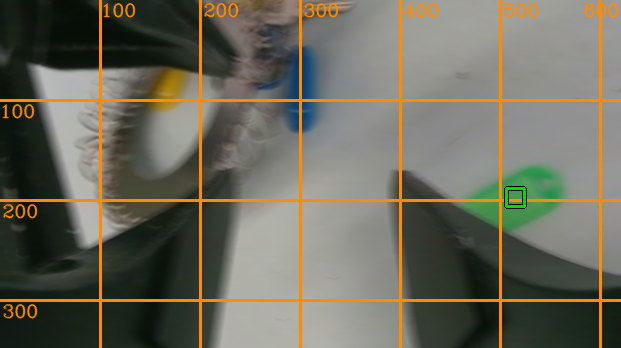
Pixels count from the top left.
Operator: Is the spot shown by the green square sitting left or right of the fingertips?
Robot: Right
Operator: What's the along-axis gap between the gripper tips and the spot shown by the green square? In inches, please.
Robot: About 1.2 inches
